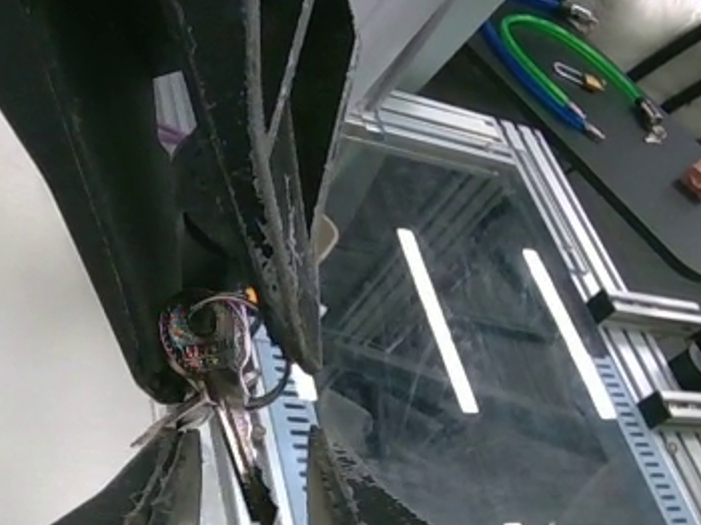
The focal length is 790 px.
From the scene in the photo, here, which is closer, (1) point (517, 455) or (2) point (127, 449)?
(2) point (127, 449)

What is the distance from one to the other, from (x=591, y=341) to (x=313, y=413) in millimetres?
367

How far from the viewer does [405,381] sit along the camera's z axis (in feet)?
2.13

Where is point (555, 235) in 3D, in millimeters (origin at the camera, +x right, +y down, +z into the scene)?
(228, -28, 927)

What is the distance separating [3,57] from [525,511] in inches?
23.20

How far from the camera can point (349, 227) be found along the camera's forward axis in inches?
29.59

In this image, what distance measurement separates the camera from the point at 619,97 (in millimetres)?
1348

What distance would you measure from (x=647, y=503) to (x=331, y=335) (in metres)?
0.32

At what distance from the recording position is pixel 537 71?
1.21 metres

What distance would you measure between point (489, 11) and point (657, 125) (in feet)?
1.76

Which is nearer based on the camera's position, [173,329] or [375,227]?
[173,329]

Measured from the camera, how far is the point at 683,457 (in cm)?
77.0

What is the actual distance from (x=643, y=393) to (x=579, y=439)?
0.417ft

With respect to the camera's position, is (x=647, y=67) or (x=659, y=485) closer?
(x=659, y=485)

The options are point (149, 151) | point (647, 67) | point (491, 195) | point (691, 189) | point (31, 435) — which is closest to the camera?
point (149, 151)

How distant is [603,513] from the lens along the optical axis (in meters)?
0.67

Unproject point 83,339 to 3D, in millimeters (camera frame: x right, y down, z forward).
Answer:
(-181, 52, 513)

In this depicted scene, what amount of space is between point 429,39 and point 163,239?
2.696ft

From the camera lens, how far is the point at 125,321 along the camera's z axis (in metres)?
0.13

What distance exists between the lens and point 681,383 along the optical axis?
0.86 m

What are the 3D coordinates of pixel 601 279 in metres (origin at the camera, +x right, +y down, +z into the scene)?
(0.274, 0.021, 0.909)

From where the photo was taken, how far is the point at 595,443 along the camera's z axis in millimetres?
723

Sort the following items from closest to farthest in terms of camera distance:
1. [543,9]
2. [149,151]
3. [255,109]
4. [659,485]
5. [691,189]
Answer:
[255,109], [149,151], [659,485], [691,189], [543,9]
